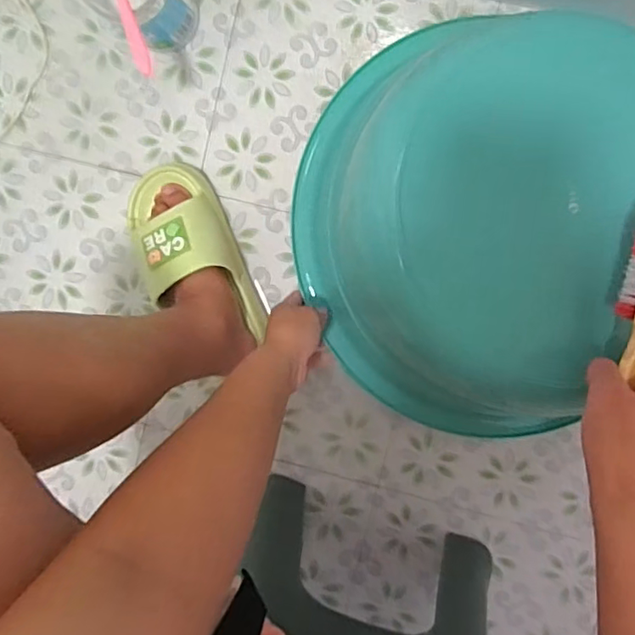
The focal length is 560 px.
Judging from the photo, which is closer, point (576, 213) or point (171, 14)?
point (576, 213)

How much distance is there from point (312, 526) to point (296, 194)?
16.55 inches

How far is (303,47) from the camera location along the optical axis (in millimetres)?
633

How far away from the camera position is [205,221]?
63.9cm

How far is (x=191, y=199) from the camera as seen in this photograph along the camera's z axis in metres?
0.632

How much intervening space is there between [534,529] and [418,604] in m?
0.173

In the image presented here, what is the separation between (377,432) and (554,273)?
1.082 feet

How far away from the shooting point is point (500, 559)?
71.6cm

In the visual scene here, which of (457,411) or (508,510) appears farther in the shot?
(508,510)

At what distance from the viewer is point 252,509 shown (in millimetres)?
383

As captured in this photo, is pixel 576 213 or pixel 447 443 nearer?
pixel 576 213

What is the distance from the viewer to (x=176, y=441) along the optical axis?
15.31 inches

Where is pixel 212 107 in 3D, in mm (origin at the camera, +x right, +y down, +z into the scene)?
(-125, -256, 659)

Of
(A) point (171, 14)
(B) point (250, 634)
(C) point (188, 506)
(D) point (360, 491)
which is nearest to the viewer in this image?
(C) point (188, 506)

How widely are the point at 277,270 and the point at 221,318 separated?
12.2 cm

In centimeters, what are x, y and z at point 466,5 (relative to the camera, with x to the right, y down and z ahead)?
(17.6, -36.9, 60.6)

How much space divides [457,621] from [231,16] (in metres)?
0.713

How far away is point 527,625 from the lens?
0.719m

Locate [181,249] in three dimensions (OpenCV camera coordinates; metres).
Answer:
(-0.146, -0.078, 0.615)

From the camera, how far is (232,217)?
683mm

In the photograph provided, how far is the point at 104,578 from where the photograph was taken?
286 millimetres

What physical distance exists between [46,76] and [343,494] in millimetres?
631

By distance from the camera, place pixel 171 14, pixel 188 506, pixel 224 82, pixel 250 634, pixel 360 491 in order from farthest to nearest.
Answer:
pixel 360 491, pixel 224 82, pixel 171 14, pixel 250 634, pixel 188 506
